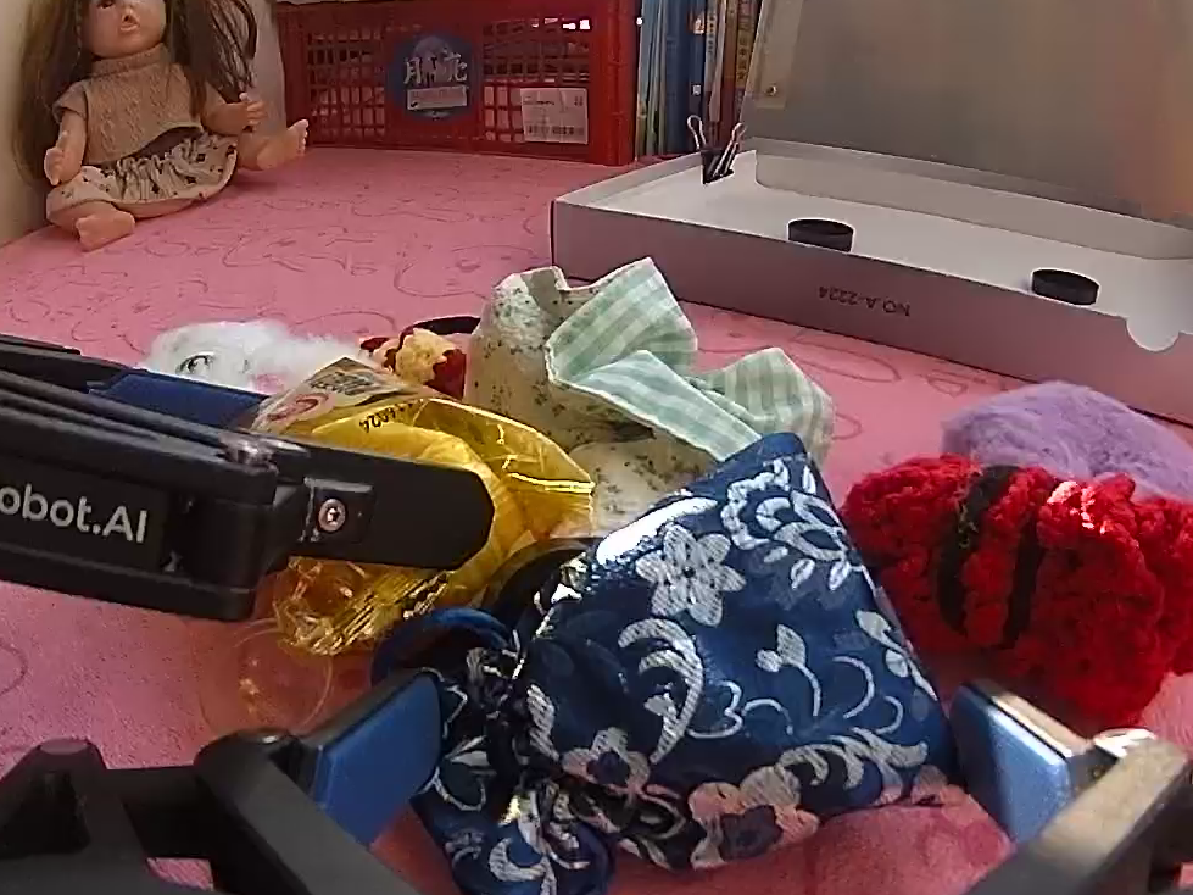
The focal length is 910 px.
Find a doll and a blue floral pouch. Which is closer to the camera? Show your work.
Doll: at (134, 83), depth ≈ 53.3 cm
Blue floral pouch: at (719, 668), depth ≈ 14.0 cm
Compare the depths: 14.0 < 53.3
Closer: blue floral pouch
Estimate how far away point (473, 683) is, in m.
0.141
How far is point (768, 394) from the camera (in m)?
0.239
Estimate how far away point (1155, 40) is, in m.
0.460
